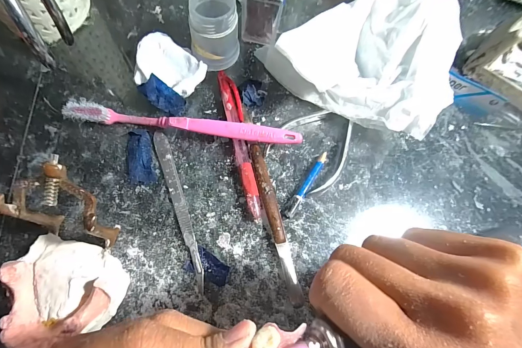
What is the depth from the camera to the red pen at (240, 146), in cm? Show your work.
Edge pixels: (224, 73), (258, 222)
True size parallel to the image plane ≈ 13.0 cm
Apparent size = √((258 - 224)² + (222 - 73)²) = 153 px
Focal length ≈ 280 px
Depth = focal length × true size / apparent size = 280 × 13.0 / 153 = 23.8 cm
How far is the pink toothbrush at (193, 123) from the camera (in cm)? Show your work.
Edge pixels: (62, 109), (303, 140)
True size parallel to the image plane ≈ 20.5 cm
Apparent size = √((303 - 62)² + (140 - 109)²) = 243 px
Depth = focal length × true size / apparent size = 280 × 20.5 / 243 = 23.6 cm
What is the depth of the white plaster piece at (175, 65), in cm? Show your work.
Edge pixels: (135, 55), (206, 74)
True size parallel to the image plane ≈ 6.5 cm
Apparent size = √((206 - 135)² + (74 - 55)²) = 73 px
Depth = focal length × true size / apparent size = 280 × 6.5 / 73 = 24.9 cm
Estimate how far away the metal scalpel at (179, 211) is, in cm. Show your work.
Edge pixels: (157, 130), (204, 287)
True size parallel to the image plane ≈ 13.3 cm
Apparent size = √((204 - 157)² + (287 - 130)²) = 164 px
Depth = focal length × true size / apparent size = 280 × 13.3 / 164 = 22.7 cm
